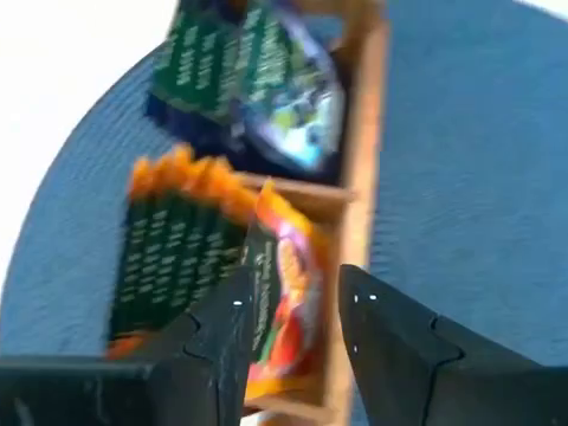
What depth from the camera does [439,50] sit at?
22.6cm

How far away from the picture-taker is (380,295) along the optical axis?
0.09 m

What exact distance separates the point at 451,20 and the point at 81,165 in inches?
8.90

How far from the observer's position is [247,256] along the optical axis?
0.390ft

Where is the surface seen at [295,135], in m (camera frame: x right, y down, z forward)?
(0.004, -0.031, 0.154)

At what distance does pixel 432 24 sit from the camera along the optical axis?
231mm

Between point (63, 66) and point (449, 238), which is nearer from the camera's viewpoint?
point (449, 238)

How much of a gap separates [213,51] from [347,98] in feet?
0.22

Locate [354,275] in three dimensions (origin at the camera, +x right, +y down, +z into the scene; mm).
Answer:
(18, 16, 99)

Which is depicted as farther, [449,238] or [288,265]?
[449,238]

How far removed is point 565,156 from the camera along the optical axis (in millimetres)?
211

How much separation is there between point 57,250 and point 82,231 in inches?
0.60

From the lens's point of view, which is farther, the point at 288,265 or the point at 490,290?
the point at 490,290

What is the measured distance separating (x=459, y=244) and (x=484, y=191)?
3.2 cm

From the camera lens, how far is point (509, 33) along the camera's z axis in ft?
0.75

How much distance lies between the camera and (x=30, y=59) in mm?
219

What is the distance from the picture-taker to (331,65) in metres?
0.17

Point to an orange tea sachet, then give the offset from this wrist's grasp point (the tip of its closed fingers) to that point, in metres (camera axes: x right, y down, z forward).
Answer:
[285, 290], offset (0.000, 0.006, 0.021)
